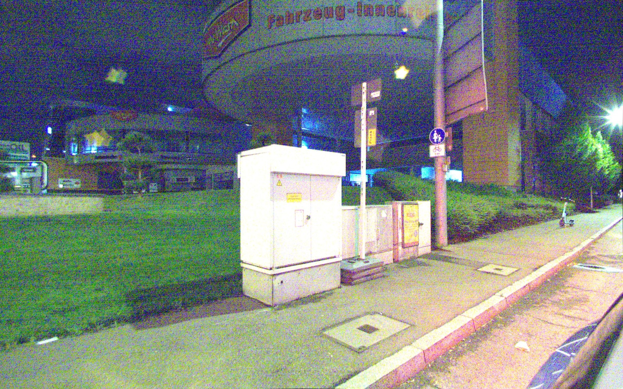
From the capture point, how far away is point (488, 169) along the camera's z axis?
2485cm

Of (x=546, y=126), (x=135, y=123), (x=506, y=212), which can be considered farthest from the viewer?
(x=135, y=123)

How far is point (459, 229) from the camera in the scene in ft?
29.8

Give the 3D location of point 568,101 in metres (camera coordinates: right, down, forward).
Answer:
(24.41, -8.01, 30.15)

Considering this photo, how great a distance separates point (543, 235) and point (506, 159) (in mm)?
15695

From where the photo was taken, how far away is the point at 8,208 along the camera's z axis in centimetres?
609

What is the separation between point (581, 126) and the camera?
28.6 m

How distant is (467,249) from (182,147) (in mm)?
58854

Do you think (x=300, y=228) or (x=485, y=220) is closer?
(x=300, y=228)

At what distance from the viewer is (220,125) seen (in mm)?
52048

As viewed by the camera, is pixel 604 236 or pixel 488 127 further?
pixel 488 127

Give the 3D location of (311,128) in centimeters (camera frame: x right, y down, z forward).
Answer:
(67, -920, 4911)

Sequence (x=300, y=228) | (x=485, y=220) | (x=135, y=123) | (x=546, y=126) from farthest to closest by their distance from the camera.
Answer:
(x=135, y=123)
(x=546, y=126)
(x=485, y=220)
(x=300, y=228)

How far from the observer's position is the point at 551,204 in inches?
785

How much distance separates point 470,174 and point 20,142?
6238 centimetres

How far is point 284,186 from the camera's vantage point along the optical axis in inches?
159

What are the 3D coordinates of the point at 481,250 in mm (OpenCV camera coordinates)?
(4147, 1364, 7663)

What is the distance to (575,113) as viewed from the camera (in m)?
29.4

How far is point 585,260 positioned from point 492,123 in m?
20.3

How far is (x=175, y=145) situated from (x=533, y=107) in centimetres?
5462

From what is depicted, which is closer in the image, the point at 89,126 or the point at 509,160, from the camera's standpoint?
the point at 509,160

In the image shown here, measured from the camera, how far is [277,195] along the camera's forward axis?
3951 mm

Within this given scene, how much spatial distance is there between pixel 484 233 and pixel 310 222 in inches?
336
